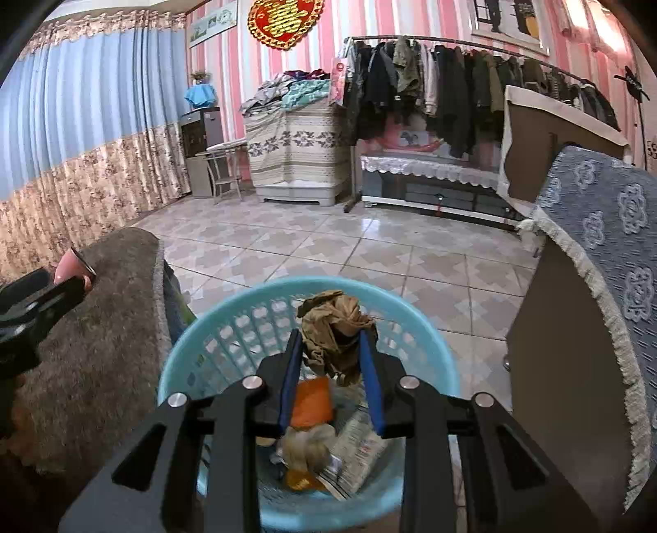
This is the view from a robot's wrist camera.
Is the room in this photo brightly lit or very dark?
Brightly lit

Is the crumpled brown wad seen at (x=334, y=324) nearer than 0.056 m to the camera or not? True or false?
false

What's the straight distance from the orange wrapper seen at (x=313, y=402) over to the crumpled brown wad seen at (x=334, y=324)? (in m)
0.26

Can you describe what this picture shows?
A black gripper holds a crumpled brown wad over a plastic basket of trash in a room with striped walls and a rack of clothes.

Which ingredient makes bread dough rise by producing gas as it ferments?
Yeast

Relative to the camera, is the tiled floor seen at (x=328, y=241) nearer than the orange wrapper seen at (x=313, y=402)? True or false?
false

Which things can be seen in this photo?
A gripper, a plastic basket with trash, a crumpled brown wad, hanging clothes, curtains, a tiled floor and fabric-covered furniture.

